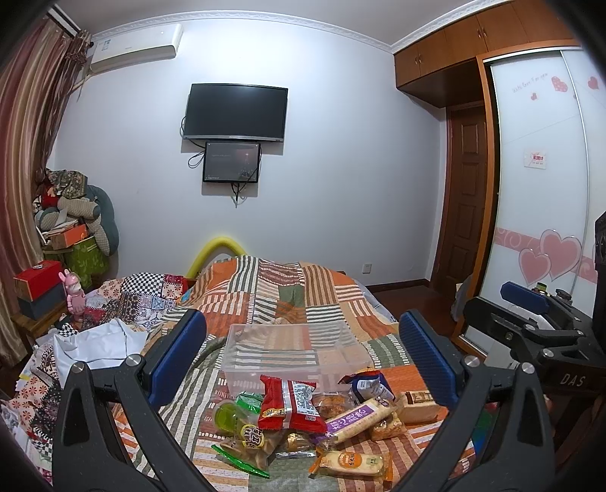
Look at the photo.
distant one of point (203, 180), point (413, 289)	point (413, 289)
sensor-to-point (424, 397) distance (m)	0.27
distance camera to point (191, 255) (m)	1.62
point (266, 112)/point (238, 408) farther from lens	point (266, 112)
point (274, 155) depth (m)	1.62
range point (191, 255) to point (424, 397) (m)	1.71
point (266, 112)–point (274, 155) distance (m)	0.33
